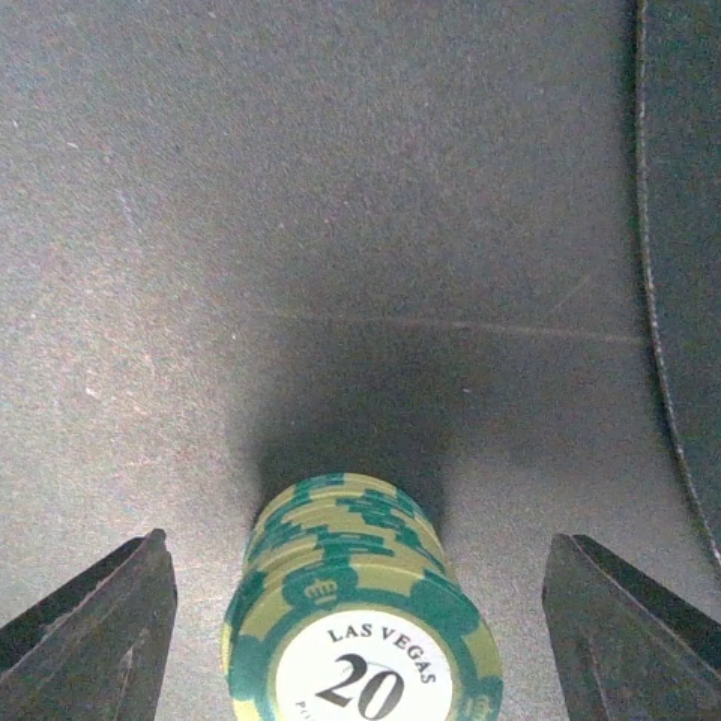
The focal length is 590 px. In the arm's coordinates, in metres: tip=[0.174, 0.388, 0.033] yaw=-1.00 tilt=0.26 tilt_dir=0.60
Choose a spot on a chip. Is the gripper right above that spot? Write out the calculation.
Chip: at (353, 624)
Going straight down, the gripper lands at: (359, 566)
Error right in the image ≈ -0.001 m
Error up in the image ≈ 0.001 m
Image right, in the arm's axes = (cos(yaw), sin(yaw)) = (cos(-1.00), sin(-1.00)) = (0.540, -0.841)
Image up, in the arm's axes = (-sin(yaw), cos(yaw)) = (0.841, 0.540)
Move = error right × image right + error up × image up = -0.001 × (0.540, -0.841) + 0.001 × (0.841, 0.540) = (0.000, 0.001) m
Goal = tip + move = (0.174, 0.388) + (0.000, 0.001) = (0.174, 0.389) m
Length of the move = √(0.000² + 0.001²) = 0.001 m
Lined up (within 0.02 m)? 0.001 < 0.02, so yes
